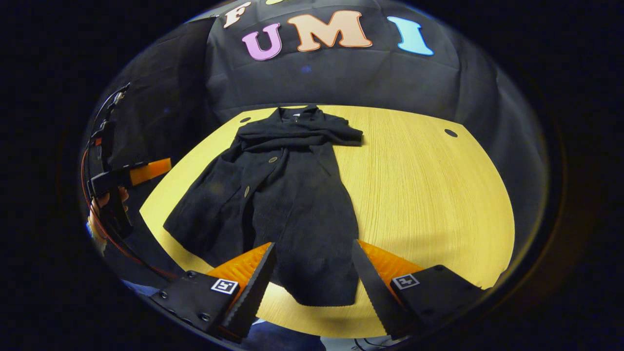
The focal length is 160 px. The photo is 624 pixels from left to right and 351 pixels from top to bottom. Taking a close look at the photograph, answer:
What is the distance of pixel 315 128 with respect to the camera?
36.6cm

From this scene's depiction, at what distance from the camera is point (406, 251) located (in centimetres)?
17.3

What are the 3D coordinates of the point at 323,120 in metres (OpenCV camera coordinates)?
(0.045, -0.245, 0.451)

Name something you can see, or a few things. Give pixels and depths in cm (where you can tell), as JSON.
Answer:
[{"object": "cable", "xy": [112, 234]}, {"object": "black buttoned garment", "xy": [287, 195], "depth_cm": 26.4}, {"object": "yellow table", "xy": [429, 195], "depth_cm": 22.7}]

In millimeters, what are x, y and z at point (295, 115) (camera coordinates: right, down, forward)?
(-48, -311, 523)

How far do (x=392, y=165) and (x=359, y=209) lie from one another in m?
0.14

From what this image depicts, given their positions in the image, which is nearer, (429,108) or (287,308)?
(287,308)

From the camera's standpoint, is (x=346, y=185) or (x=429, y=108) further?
(x=429, y=108)

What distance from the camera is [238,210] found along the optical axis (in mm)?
250

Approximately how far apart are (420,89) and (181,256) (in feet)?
3.26

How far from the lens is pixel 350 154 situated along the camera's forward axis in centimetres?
33.0

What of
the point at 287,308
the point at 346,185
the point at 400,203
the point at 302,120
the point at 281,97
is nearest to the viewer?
the point at 287,308

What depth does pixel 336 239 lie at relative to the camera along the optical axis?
203 mm

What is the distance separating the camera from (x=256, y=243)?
0.685ft

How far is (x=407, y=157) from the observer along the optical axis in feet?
1.00

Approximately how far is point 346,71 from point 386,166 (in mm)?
607

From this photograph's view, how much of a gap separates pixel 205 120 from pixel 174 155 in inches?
15.94

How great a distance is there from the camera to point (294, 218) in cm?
23.3
